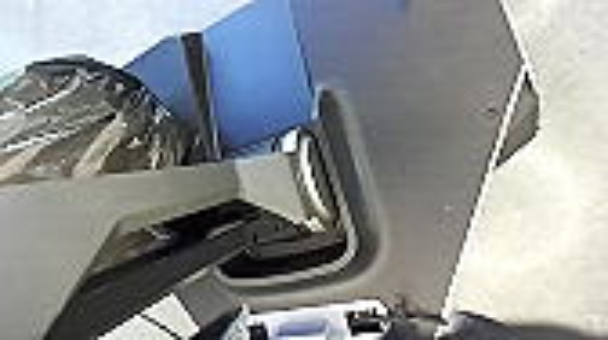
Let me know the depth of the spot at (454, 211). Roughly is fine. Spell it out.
Thirty-six centimetres.
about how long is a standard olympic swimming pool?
50 metres
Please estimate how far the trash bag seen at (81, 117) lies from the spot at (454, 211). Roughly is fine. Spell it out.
Thirty-nine centimetres.
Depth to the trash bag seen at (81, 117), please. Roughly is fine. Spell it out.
Thirty-one centimetres.
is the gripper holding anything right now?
can't tell for sure
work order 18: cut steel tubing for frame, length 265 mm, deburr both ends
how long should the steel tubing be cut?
the steel tubing should be cut to 265 mm.
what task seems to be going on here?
not clear from this view
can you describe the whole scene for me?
it's a tilted, blurry, brightly lit view of a big grey panel with a dark, rounded recess in it. there's a blue surface near the top, some crinkly shiny dark plastic on the left, and a pale grey angular part reaching in from the left. a white object with dark bits sits at the bottom, and the ground on the right looks pale.
